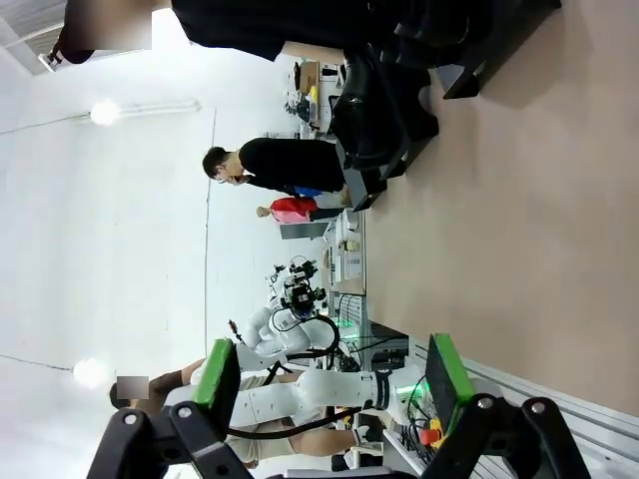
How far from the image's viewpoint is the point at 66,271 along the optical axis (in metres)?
4.040

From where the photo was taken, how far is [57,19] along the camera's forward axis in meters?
2.751

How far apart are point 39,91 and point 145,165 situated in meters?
2.267

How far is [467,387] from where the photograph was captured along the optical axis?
103 millimetres

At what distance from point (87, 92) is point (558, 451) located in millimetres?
5753

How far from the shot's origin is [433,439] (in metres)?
0.739

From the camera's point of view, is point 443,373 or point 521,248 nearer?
point 443,373

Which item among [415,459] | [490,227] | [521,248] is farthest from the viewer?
[415,459]

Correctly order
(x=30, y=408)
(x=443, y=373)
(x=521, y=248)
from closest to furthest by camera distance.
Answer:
(x=443, y=373) < (x=521, y=248) < (x=30, y=408)

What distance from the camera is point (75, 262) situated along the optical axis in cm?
410.2

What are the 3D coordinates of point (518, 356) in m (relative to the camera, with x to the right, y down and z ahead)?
(0.241, 0.134, 0.383)

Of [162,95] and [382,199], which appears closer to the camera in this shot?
[382,199]

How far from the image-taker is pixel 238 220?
5.015 m

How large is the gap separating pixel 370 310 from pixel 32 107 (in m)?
5.760

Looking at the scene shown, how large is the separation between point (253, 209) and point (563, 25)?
16.369ft

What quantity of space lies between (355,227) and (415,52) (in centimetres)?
174.3

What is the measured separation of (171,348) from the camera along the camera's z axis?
173.68 inches

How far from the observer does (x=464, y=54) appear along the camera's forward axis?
37.6 centimetres

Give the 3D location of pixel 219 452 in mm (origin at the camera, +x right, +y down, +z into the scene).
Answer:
(-24, 49, 74)

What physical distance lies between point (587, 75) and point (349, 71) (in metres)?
0.554

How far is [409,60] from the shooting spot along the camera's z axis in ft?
1.409

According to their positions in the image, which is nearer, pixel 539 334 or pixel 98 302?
pixel 539 334

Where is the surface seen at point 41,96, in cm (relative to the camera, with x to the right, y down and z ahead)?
(-419.3, -226.3, 394.6)
